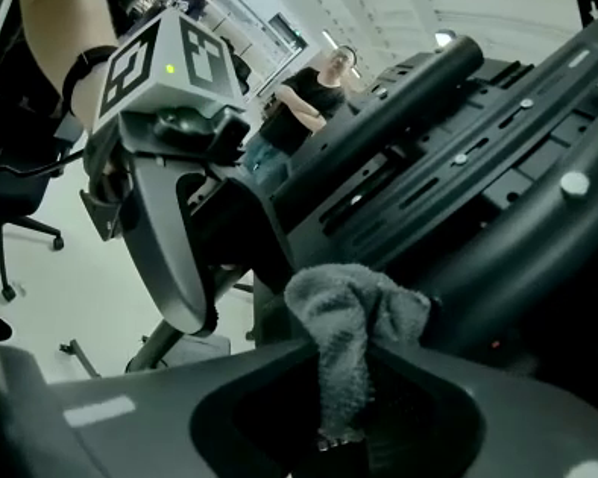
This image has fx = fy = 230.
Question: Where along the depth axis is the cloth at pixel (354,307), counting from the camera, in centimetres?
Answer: 9.8

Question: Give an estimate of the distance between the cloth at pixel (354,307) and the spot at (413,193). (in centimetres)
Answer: 13.7

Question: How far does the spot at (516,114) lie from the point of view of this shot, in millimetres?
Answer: 129

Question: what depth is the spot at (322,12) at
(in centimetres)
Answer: 338.8

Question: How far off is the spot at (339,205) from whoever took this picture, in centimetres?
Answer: 34.6

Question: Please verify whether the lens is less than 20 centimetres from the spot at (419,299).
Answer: yes

